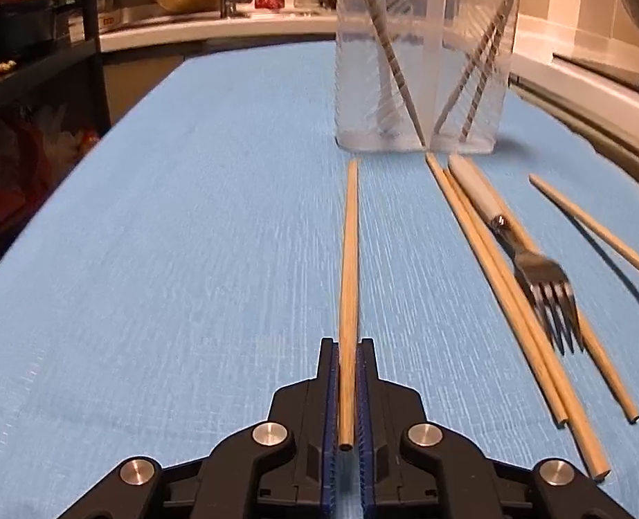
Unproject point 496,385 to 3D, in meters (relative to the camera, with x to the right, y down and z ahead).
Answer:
(0.067, 0.049, 0.149)

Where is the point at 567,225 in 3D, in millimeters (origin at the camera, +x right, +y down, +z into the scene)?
(161, -21, 244)

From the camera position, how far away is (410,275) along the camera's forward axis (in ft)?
0.672

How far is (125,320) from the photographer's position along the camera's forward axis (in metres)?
0.178

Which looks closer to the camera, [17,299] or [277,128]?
[17,299]

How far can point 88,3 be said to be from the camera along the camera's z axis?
73.4 cm

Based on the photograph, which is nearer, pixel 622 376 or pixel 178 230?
pixel 622 376

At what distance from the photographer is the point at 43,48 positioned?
0.667 m

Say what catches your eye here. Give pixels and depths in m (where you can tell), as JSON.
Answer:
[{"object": "clear plastic holder", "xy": [424, 57]}, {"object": "white-handled fork", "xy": [538, 272], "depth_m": 0.184}, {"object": "wooden chopstick", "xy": [349, 265], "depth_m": 0.207}, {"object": "blue cloth", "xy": [182, 279], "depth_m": 0.202}]

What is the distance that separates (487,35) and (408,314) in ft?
0.799

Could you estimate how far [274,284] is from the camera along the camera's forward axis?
0.200m

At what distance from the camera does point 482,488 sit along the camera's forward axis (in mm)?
61

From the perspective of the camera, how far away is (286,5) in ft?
4.257

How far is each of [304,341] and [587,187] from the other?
268mm

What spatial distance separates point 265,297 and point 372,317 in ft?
0.161

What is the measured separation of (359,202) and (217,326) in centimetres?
12.9

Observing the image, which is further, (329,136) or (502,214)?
(329,136)

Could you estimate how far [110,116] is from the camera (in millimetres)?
941
